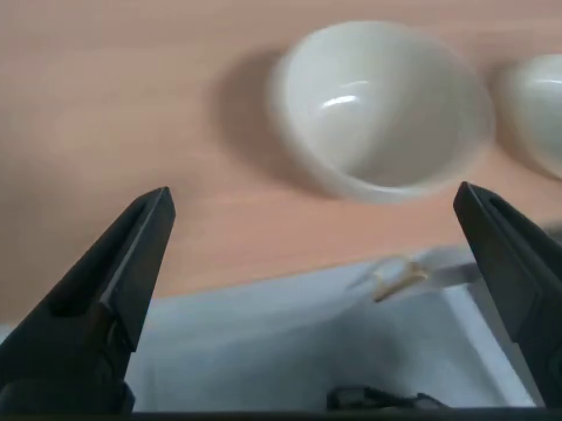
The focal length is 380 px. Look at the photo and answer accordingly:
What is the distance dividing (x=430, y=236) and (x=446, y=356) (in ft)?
2.99

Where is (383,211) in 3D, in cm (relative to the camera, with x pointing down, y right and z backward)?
(0.1, 8.3, -31.0)

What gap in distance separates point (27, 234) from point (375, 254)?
25.7cm

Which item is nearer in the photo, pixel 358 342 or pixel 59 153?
pixel 59 153

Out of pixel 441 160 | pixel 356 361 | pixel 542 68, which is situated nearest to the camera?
pixel 441 160

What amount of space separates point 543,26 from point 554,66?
2.45 inches

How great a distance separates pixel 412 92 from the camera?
1.077ft

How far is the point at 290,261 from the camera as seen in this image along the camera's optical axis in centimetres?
29.1

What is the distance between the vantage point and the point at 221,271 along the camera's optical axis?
11.25 inches

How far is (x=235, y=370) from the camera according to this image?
3.150ft

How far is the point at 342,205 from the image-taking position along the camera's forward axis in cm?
30.9

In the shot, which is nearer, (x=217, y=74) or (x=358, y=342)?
(x=217, y=74)

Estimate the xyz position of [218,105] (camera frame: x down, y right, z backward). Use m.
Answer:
(-0.089, -0.053, -0.328)

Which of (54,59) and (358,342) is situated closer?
(54,59)

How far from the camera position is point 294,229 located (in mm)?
300

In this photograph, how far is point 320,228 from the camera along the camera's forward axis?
0.30 metres

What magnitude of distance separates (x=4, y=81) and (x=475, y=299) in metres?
1.11

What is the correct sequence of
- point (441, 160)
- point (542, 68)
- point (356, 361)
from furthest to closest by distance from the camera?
point (356, 361), point (542, 68), point (441, 160)

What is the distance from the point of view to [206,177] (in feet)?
1.01

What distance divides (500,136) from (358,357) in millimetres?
827

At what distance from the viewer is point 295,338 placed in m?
1.00

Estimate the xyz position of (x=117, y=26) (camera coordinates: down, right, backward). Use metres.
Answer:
(-0.161, -0.142, -0.335)

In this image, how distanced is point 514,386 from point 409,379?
290 mm
